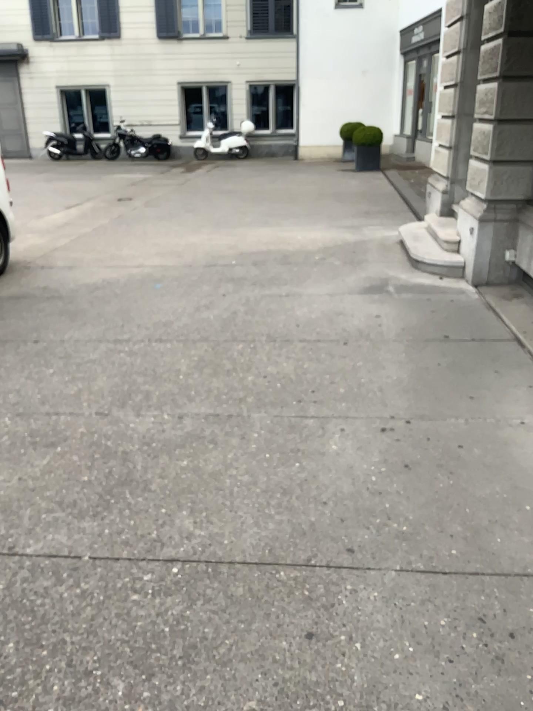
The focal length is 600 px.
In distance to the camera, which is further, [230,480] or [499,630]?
[230,480]

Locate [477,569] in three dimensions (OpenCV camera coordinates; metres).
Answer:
(0.75, 0.78, 2.10)

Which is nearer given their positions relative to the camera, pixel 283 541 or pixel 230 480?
pixel 283 541

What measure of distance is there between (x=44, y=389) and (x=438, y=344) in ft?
8.58

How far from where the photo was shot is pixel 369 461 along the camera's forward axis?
110 inches

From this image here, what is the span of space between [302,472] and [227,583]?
2.45 ft

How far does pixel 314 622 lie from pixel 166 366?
232 centimetres

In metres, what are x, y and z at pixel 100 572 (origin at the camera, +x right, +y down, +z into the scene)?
(-0.60, 0.81, 2.16)

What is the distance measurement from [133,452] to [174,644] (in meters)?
1.21

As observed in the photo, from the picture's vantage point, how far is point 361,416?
3.20m

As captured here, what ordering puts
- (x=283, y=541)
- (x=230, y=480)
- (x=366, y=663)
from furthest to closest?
(x=230, y=480) → (x=283, y=541) → (x=366, y=663)

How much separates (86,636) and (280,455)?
4.03ft

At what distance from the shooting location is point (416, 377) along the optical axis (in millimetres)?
3639

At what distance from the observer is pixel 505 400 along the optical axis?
3.31m

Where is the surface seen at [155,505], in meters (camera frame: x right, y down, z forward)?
(-0.46, 0.67, 2.52)

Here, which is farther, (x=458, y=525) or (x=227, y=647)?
(x=458, y=525)

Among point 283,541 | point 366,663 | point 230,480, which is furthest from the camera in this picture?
point 230,480

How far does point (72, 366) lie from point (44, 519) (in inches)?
66.6

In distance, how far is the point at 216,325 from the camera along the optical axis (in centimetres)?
466

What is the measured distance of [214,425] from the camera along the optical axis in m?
3.18

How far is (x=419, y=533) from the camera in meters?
2.29

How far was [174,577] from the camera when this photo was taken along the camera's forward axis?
212cm

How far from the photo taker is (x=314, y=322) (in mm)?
4633
